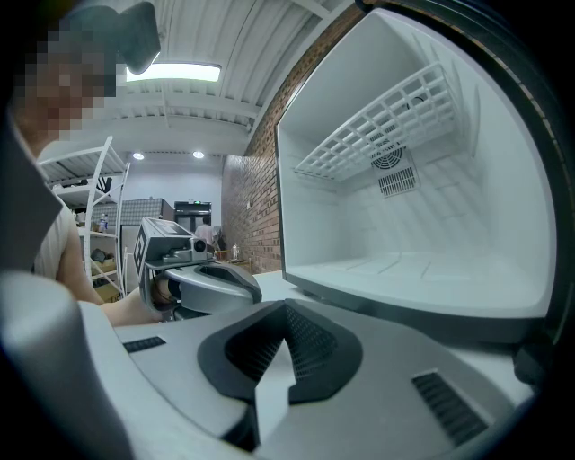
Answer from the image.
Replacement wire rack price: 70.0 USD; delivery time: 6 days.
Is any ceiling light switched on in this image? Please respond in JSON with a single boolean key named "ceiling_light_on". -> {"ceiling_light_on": true}
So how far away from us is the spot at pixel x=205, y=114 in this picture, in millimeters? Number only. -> 1532
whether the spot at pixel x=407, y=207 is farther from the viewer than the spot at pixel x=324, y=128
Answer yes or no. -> no
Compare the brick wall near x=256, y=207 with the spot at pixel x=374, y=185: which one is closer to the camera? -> spot at pixel x=374, y=185
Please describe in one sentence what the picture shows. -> A wide-angle view shows a gripper in front of an open, empty white compartment resembling a refrigerator or freezer, with a person whose face is pixelated holding another gripper device on the left.
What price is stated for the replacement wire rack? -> 70.0 USD
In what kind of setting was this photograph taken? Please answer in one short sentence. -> It was taken indoors, in a room resembling a workshop or laboratory.
